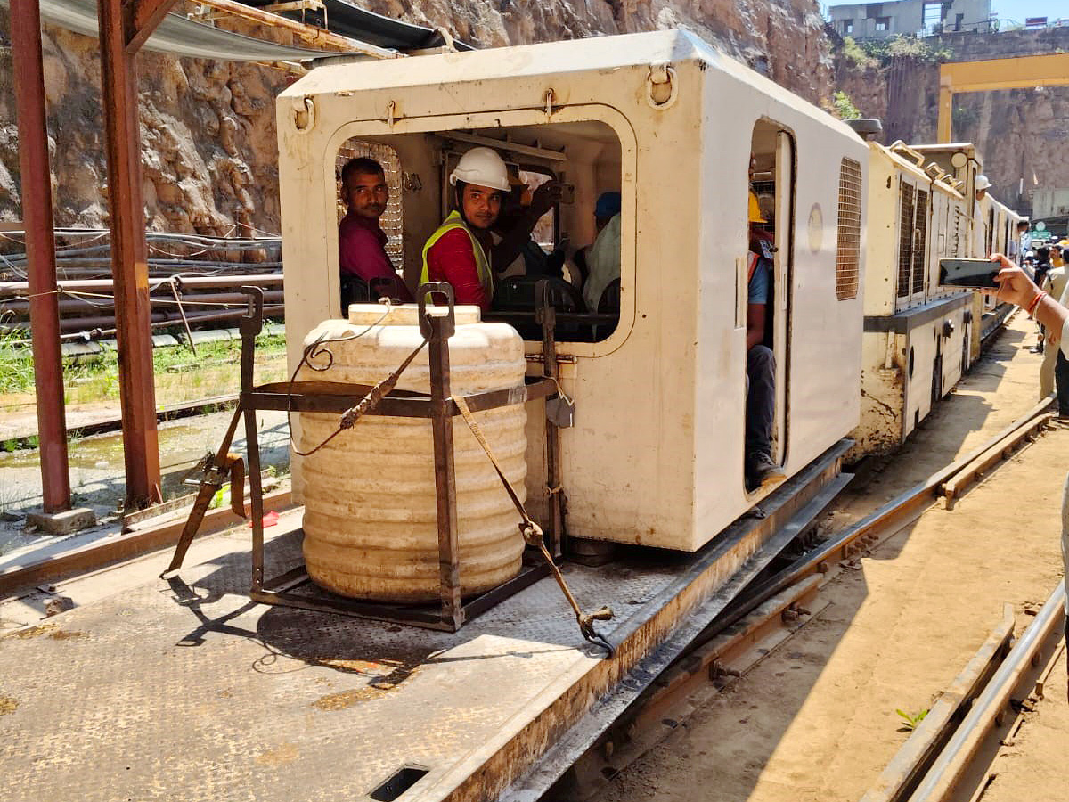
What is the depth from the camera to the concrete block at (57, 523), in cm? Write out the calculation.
Edges: (27, 525), (97, 519)
Real size parallel to the image plane ≈ 39.6 cm
Size in the image = √((97 - 27)² + (525 - 519)²) = 70 px
Focal length ≈ 990 px
Distance from the camera = focal length × real size / size in the image = 990 × 39.6 / 70 = 560.1 cm
